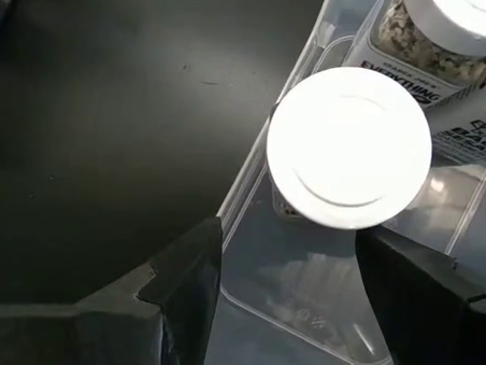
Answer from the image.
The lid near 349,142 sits 3 cm from the gripper's fingertips.
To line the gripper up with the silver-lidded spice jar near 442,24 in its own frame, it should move 4 cm right and 6 cm up.
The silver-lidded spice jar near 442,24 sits 8 cm from the gripper's fingertips.
